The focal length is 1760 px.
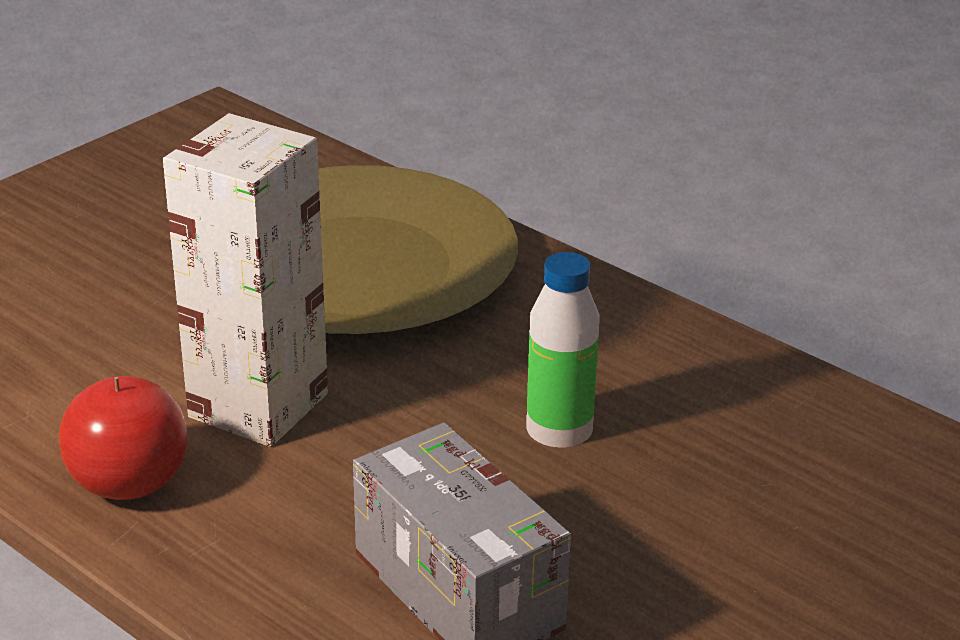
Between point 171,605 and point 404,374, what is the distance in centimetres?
28.1

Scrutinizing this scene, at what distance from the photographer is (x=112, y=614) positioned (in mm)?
1103

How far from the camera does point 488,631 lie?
3.351ft

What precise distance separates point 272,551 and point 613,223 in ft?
6.734

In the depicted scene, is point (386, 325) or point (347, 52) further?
point (347, 52)

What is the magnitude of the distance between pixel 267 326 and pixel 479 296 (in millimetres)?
224

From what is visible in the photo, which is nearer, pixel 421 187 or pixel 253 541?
pixel 253 541

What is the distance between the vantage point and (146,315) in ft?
4.416

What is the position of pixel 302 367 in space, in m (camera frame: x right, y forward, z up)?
(-0.123, 1.219, -0.033)

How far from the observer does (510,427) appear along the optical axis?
48.61 inches

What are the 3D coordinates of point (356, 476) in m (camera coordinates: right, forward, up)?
(-0.076, 1.082, -0.096)

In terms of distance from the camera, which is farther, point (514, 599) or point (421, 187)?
point (421, 187)

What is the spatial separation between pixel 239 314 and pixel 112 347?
190mm

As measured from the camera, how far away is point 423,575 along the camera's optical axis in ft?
3.435

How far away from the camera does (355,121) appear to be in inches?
134.96

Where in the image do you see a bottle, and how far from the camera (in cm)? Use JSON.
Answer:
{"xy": [563, 354], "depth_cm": 117.3}

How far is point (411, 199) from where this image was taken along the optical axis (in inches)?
58.07

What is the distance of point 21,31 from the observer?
3.752 m
